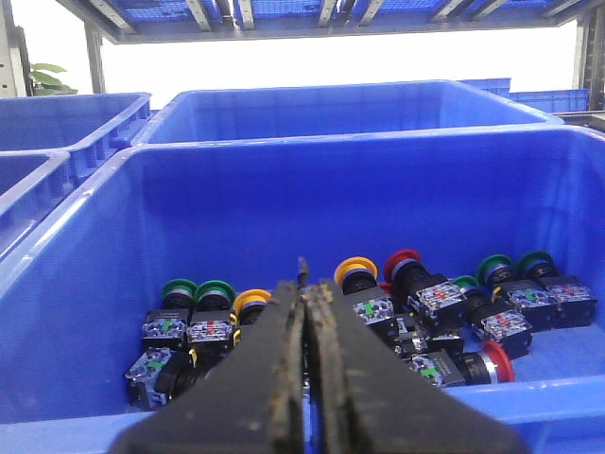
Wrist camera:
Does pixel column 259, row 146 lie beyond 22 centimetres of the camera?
yes

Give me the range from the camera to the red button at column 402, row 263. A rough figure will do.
42 centimetres

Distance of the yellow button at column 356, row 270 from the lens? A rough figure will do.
38 centimetres

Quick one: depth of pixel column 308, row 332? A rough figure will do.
11 centimetres

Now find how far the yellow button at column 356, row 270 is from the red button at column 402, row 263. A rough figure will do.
6 centimetres

